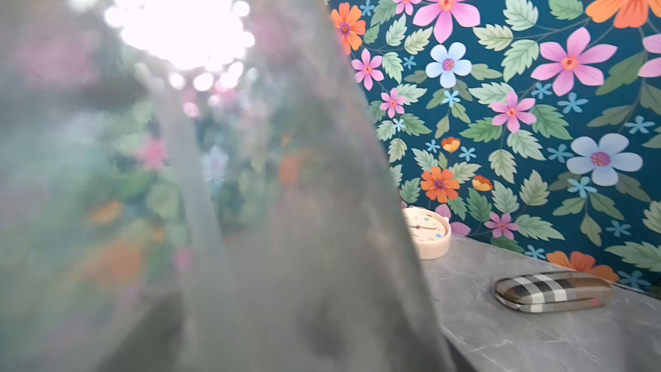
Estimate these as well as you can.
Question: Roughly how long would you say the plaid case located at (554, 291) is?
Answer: 16.5 cm

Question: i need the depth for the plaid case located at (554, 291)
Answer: 42.4 cm

